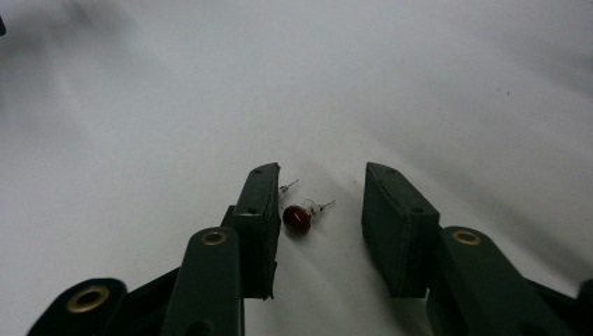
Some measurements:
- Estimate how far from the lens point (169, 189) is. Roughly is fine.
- 13 cm
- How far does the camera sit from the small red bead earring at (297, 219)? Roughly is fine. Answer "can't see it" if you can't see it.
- 11 cm
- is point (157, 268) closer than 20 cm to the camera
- Yep
